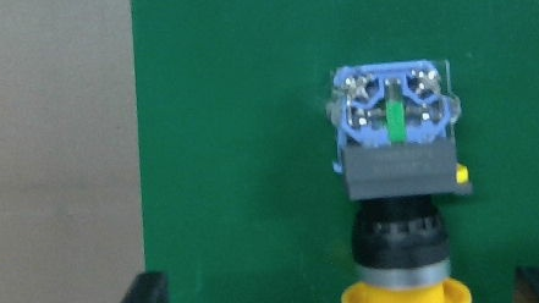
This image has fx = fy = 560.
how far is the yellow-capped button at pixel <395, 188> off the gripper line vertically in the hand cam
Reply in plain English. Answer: Nudge it 1.0 in up.
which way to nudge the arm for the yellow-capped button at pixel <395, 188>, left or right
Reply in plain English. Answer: I'm going with right.
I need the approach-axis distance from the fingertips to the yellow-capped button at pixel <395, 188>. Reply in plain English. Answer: 0.3 in along the approach axis.
